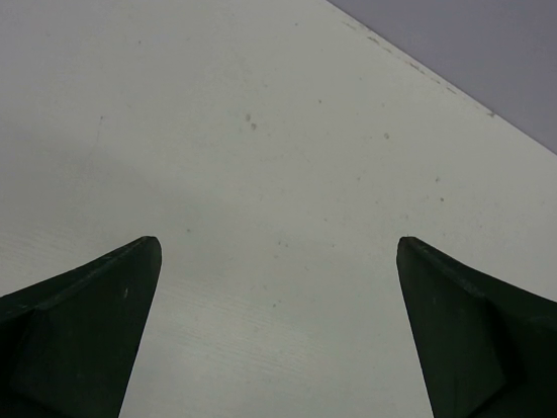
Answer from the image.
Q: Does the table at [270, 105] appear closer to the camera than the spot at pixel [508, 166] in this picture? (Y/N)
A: Y
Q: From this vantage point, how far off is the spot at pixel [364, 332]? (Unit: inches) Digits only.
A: 15.4
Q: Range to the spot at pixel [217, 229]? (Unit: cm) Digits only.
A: 35.9
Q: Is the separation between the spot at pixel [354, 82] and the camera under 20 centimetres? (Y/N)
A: N
